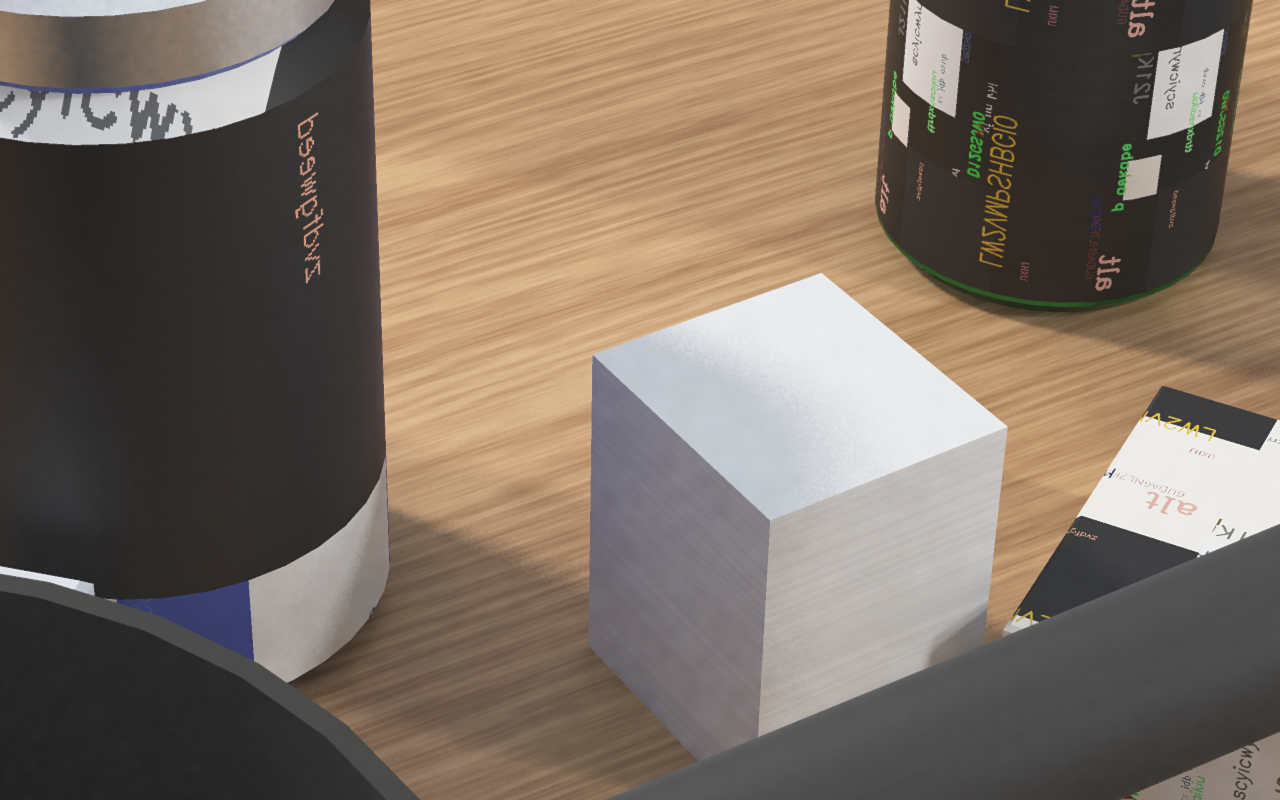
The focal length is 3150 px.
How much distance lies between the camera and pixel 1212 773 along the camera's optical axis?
0.469 meters

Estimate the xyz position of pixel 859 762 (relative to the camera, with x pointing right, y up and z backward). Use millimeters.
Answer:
(24, -39, -339)

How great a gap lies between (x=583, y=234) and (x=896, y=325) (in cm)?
6.5

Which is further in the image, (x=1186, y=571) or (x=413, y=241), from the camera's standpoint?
(x=413, y=241)

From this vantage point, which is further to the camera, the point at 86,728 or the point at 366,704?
the point at 366,704

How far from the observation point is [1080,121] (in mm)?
559

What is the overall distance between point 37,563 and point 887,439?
0.419ft

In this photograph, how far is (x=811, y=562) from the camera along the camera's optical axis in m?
0.453

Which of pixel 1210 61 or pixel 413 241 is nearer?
pixel 1210 61

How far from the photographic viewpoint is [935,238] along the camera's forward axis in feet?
1.922

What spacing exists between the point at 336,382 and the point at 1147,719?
0.166 metres

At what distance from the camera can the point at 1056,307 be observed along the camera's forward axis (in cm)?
58.4

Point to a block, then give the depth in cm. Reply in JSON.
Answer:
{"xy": [783, 513], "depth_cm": 44.5}

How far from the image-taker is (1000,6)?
550 millimetres

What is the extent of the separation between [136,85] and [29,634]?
0.086m

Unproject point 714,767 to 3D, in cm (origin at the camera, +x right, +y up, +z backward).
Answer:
(0.8, -4.0, -34.2)

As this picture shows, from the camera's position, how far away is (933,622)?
0.477 m

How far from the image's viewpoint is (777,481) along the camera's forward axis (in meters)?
0.451
